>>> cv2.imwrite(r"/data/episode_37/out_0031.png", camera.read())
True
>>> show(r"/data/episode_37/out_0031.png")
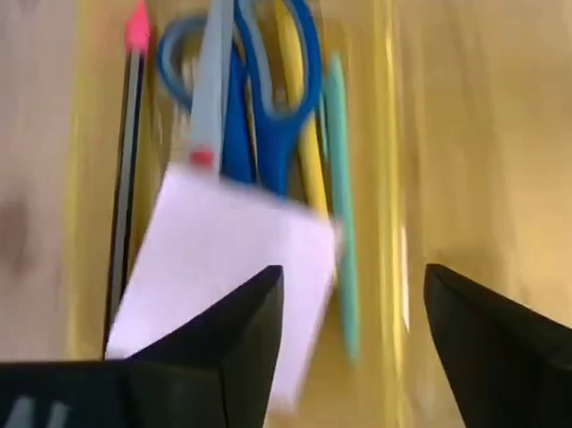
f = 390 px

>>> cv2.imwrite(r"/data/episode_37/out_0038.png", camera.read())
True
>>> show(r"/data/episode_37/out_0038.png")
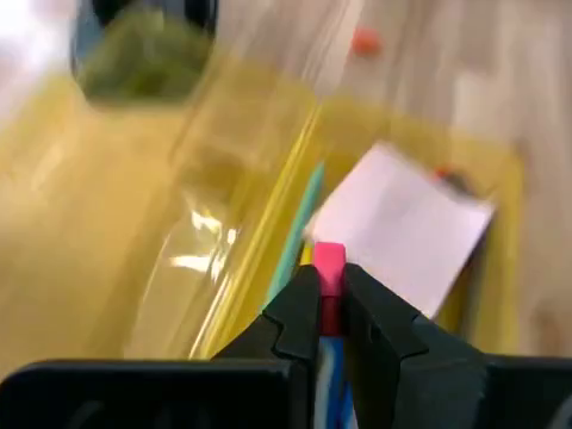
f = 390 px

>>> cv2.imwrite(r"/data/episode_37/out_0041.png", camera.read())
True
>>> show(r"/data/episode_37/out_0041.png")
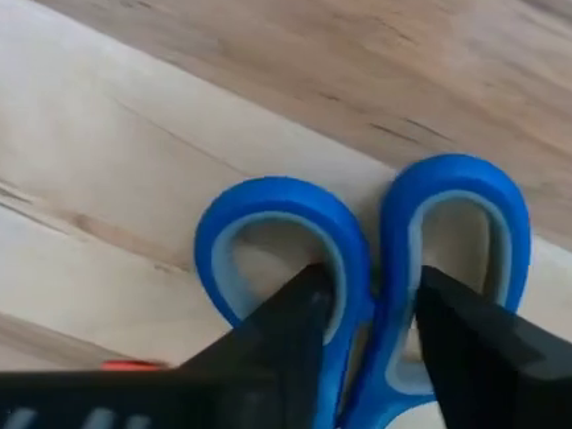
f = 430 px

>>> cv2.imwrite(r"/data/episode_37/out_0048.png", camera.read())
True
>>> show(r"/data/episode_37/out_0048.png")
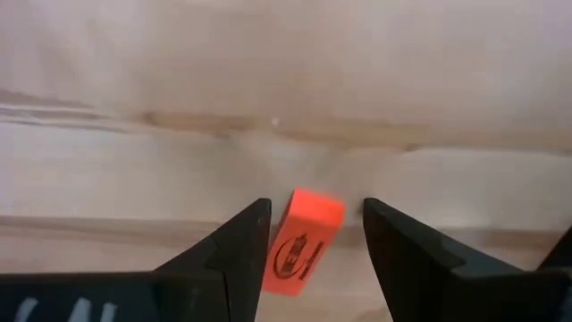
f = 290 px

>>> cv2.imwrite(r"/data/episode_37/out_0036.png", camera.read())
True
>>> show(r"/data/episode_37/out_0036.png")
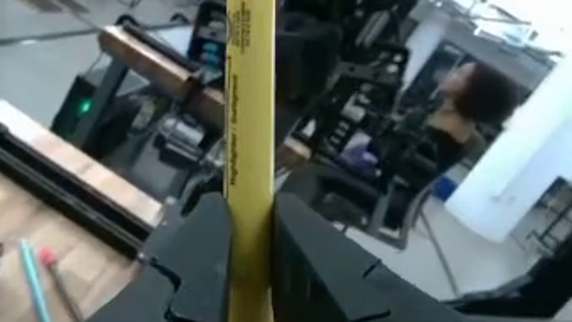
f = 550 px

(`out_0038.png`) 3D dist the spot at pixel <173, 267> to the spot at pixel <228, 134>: 10 cm
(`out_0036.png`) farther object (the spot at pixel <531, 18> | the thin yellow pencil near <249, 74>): the spot at pixel <531, 18>
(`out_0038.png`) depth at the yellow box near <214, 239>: 23 cm
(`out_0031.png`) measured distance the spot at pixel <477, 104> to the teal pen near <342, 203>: 9 cm
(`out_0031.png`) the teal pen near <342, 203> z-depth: 18 cm
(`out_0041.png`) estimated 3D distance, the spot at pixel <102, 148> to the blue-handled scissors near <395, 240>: 7 cm
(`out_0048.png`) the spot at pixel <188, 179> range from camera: 11 cm
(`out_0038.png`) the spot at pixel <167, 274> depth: 22 cm
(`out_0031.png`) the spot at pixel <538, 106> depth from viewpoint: 19 cm
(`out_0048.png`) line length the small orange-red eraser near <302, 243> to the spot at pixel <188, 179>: 5 cm
